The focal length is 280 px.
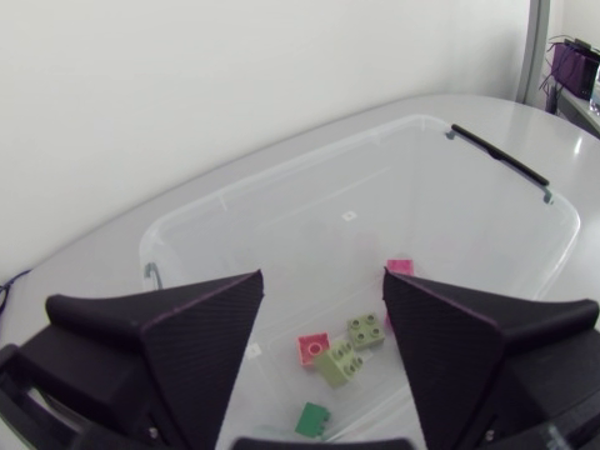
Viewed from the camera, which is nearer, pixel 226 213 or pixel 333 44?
pixel 226 213

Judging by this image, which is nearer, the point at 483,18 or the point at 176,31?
the point at 176,31

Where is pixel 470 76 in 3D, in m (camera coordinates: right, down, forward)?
(0.603, -0.523, 0.774)

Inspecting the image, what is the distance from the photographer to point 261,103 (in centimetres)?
52.4

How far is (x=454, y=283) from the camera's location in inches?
11.88

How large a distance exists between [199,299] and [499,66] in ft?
4.312

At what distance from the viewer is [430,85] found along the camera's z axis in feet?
2.329

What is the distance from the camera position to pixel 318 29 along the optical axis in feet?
1.538

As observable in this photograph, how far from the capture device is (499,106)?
61.3cm

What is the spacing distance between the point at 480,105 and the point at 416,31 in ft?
0.898

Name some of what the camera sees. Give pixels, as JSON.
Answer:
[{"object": "clear plastic container", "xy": [498, 149]}]

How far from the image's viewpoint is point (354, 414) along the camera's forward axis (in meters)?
0.229

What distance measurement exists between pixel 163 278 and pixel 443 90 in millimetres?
920

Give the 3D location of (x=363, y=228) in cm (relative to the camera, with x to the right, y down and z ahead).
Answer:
(6.3, 0.3, 28.0)

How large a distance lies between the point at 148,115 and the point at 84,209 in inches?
9.28

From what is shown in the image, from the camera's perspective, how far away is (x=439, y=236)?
0.288 m

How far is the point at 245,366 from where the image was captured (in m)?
0.279

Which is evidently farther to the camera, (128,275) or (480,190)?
(128,275)
